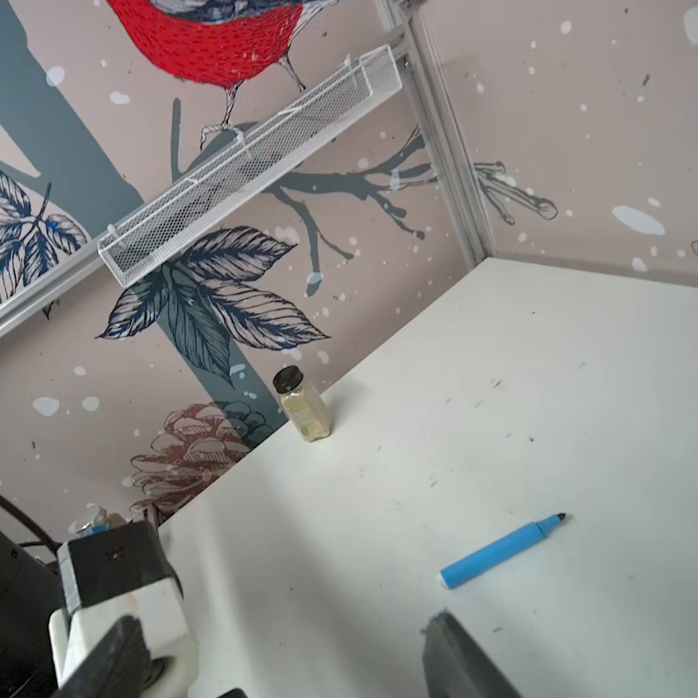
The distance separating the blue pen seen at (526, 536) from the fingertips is 0.378 m.
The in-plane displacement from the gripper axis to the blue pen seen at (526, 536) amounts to 0.215 m to the right and 0.208 m down.
